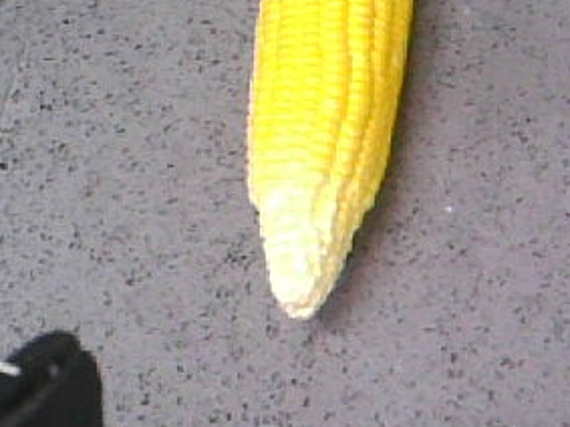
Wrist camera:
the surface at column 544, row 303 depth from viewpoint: 0.290 m
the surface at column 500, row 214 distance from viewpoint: 0.306 m
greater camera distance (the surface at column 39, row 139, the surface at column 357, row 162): the surface at column 39, row 139
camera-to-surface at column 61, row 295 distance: 0.307 m
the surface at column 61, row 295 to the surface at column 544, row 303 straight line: 0.142 m
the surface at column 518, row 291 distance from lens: 0.293 m
